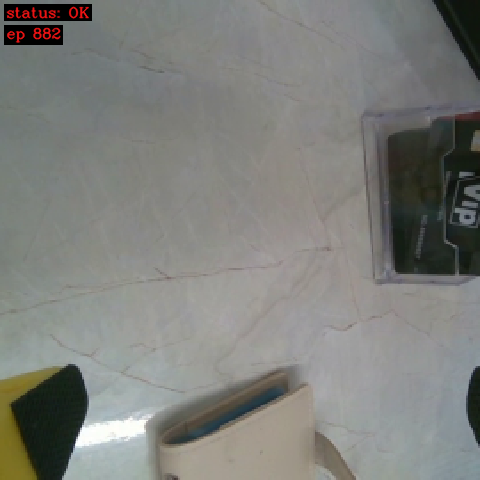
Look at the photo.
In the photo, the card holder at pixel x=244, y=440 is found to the left of the gripper.
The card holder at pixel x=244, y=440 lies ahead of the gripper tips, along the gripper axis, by 4.8 cm.
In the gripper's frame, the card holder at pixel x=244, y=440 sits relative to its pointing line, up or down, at 8.1 cm down.
